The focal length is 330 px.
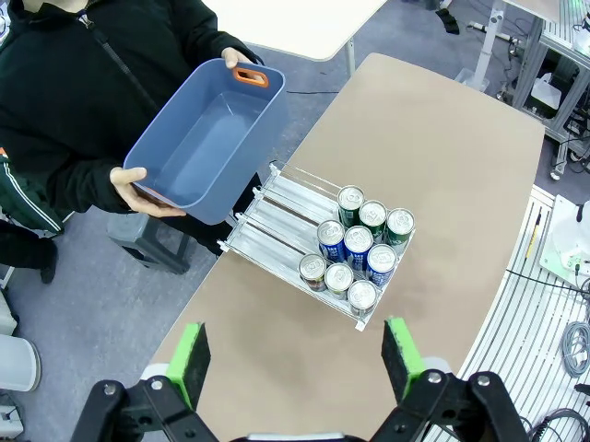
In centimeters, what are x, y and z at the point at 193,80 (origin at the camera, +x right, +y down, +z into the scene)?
(-19.7, -27.1, 57.2)

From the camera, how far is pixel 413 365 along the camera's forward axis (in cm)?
10.4

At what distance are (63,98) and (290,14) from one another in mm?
970

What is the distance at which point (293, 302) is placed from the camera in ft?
2.316

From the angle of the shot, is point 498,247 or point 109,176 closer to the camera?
point 109,176

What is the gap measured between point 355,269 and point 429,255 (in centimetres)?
17.0

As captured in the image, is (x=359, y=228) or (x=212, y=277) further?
(x=212, y=277)

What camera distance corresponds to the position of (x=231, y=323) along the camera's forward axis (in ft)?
2.332

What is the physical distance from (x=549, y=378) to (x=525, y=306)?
220mm

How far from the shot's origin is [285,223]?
0.773 metres

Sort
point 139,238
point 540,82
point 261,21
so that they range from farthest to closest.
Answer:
point 540,82 → point 139,238 → point 261,21

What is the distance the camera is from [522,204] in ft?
2.247

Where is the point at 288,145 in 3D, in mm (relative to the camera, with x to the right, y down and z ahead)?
(-51, -474, 2008)

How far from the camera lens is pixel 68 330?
5.669ft

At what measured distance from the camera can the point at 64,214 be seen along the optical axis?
6.447 ft

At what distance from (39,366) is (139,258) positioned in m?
1.194

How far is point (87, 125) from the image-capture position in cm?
53.0

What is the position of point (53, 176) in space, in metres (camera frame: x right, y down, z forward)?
(-0.499, -0.095, 0.547)

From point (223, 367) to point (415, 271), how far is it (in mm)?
471

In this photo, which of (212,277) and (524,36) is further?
(524,36)

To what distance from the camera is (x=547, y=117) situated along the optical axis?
1546 mm

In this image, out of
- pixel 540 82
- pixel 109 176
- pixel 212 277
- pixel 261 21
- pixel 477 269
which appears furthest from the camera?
pixel 540 82

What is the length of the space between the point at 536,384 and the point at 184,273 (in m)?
1.696
